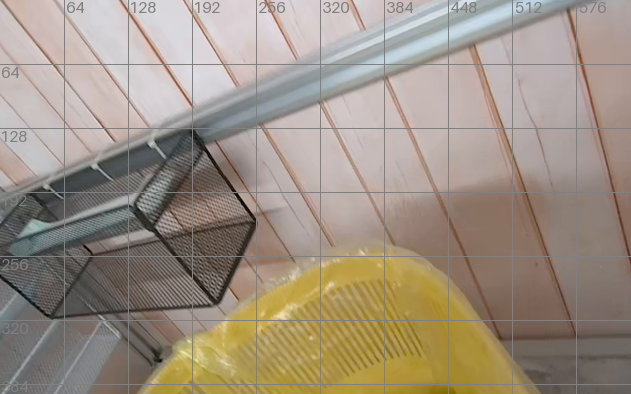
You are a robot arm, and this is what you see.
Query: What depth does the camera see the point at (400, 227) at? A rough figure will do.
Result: Looks like 55 cm.
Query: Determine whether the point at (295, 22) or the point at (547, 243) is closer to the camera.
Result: The point at (295, 22).
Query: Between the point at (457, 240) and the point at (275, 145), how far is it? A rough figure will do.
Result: ~22 cm
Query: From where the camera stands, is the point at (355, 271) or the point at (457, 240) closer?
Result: The point at (355, 271) is nearer the lens.
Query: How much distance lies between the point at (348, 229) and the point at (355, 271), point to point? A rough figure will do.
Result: ~24 cm
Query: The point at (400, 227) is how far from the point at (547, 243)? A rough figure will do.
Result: About 15 cm, straight-line.
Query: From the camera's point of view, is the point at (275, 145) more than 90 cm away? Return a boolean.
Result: false
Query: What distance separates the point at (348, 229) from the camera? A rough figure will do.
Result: It's about 58 cm away.
